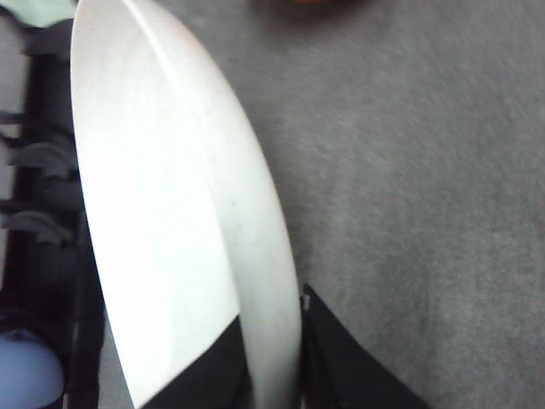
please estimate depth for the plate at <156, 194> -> about 206 mm
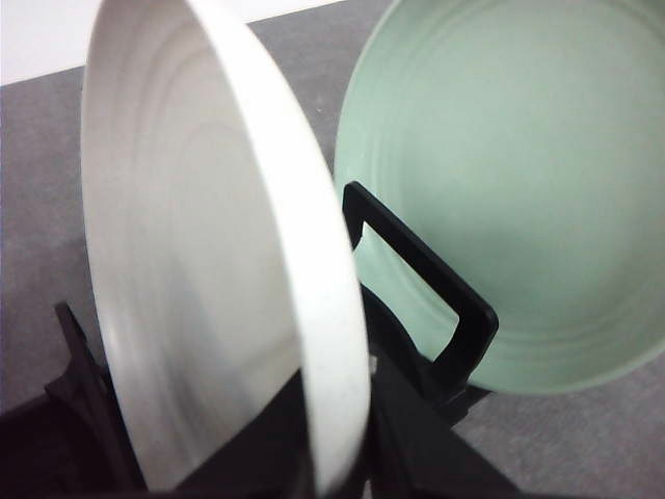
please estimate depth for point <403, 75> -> about 260 mm
